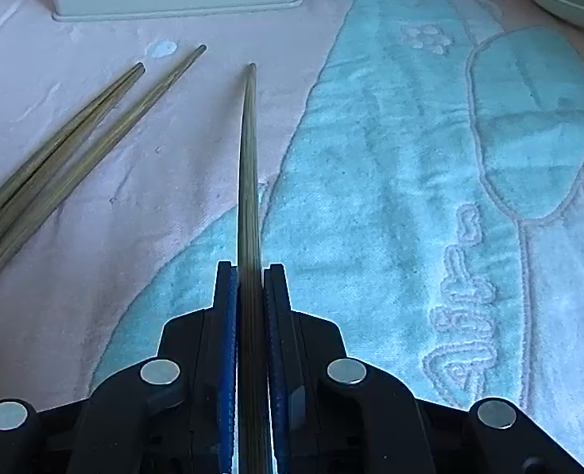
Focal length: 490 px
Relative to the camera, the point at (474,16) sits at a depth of 31.9 cm.
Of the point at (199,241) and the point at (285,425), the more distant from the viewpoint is the point at (199,241).
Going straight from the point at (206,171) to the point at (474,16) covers 24.4 cm.
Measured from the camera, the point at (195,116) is 23.9 cm away.
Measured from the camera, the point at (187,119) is 23.7 cm away.
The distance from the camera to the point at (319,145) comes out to 22.6 cm.
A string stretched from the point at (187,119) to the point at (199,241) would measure 7.8 cm.
